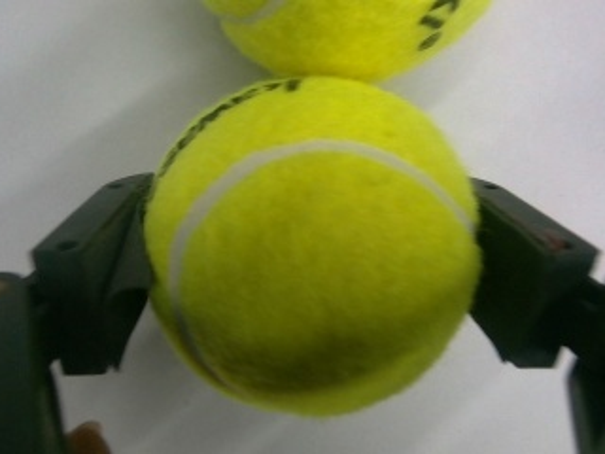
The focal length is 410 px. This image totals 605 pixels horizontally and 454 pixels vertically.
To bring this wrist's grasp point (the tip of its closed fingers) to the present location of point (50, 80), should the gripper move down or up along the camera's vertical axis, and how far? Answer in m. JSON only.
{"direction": "up", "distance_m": 0.032}

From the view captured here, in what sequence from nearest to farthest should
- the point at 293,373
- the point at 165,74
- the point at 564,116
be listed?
1. the point at 293,373
2. the point at 165,74
3. the point at 564,116

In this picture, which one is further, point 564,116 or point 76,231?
point 564,116

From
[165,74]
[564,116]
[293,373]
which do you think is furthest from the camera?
[564,116]

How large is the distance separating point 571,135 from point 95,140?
15.3cm

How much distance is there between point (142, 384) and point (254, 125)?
9.1 cm

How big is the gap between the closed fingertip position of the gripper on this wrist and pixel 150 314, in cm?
5.1

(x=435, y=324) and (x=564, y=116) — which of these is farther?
(x=564, y=116)

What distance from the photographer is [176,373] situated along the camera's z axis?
118mm

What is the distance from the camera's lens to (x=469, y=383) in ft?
0.494

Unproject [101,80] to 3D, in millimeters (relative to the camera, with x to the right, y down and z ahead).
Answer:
(-51, -37, 101)

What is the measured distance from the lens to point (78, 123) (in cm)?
10.1

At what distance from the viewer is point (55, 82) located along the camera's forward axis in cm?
9.8

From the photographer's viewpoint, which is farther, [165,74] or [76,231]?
[165,74]

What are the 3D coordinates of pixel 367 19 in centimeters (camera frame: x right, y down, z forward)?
(1.0, -3.3, 6.7)

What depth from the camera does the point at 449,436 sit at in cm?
15.2

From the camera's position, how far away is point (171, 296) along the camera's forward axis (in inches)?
2.40

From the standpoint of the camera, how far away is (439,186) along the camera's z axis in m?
0.063

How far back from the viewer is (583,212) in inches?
6.04

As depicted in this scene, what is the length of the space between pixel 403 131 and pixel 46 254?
56mm

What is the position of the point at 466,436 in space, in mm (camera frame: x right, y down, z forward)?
(60, 77, 154)

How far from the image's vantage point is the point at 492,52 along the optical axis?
13.2cm

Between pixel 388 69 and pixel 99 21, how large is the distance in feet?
0.244

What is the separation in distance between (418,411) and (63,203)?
0.434 ft

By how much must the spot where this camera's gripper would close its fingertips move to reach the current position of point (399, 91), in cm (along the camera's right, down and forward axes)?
(3.0, -3.6, 1.8)

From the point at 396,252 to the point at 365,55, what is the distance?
0.033 m

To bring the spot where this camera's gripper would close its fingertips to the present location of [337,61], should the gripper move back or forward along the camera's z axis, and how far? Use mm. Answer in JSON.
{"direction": "back", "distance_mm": 39}
